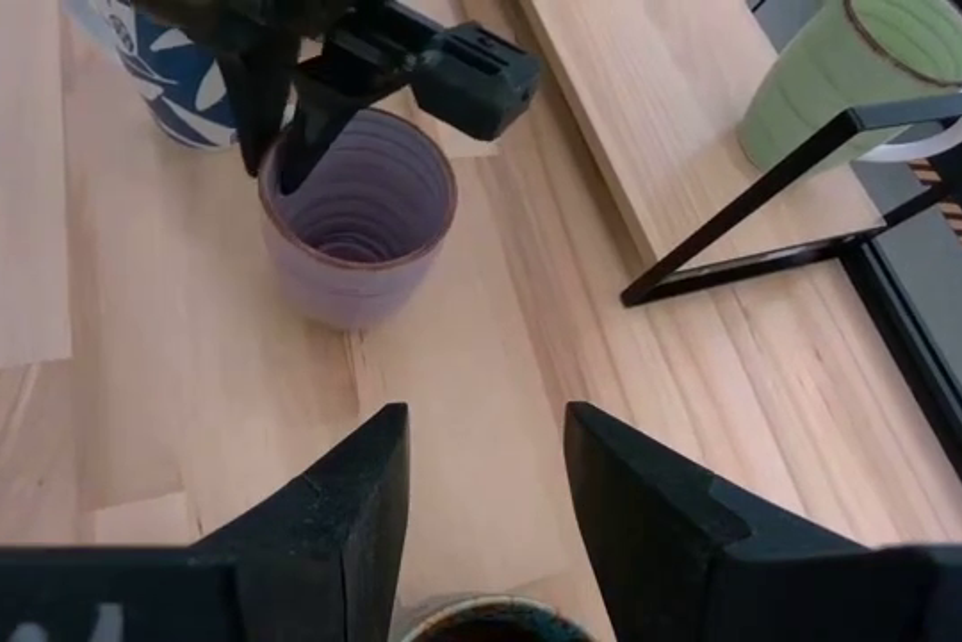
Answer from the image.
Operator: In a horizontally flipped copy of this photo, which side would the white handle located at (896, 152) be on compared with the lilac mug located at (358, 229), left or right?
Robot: left
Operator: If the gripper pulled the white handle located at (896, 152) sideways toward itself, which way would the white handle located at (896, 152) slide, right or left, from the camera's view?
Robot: left
